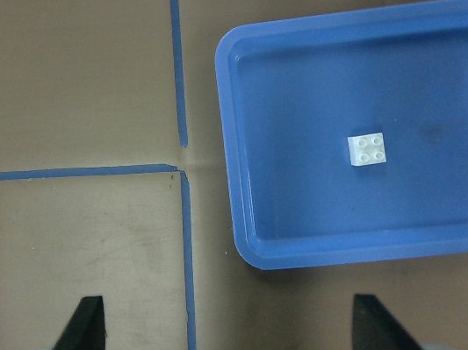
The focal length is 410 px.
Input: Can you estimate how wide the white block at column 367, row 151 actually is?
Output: 3.6 cm
